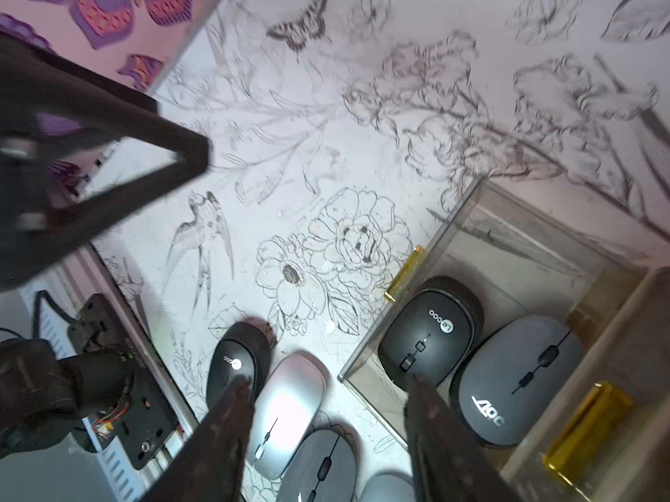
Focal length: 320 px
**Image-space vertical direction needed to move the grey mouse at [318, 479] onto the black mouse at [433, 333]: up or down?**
up

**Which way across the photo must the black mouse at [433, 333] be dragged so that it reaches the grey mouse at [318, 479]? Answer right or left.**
left

